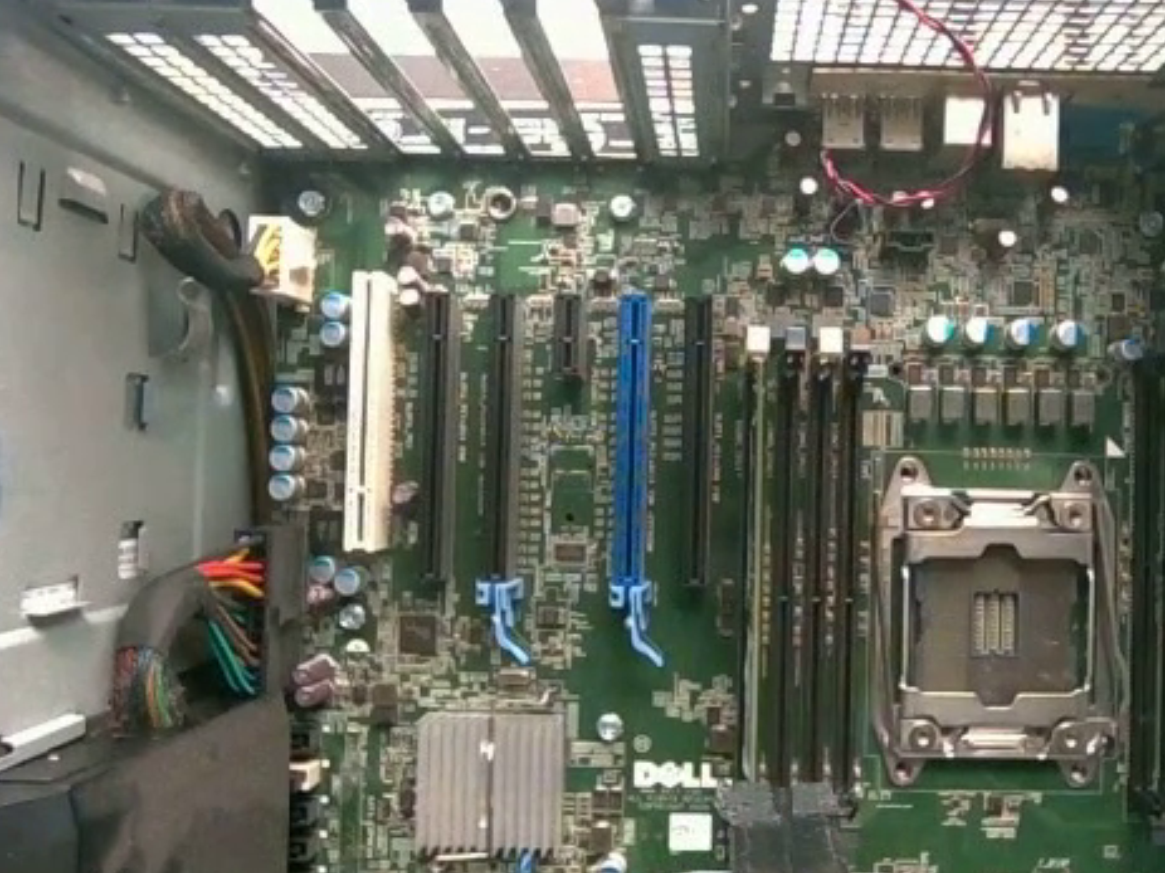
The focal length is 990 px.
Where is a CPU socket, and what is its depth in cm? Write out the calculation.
Pixel: (997, 632)
Edge pixels: (995, 489), (995, 758)
Apparent span = 758 - 489 = 269 px
Physical span: about 8.5 cm
Distance from the camera = focal length * physical span / apparent span = 990 * 8.5 / 269 = 31.3 cm
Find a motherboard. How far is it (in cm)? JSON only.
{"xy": [708, 489], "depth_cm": 31.5}
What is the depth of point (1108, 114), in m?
0.310
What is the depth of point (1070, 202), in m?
0.322
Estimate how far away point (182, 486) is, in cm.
28.0
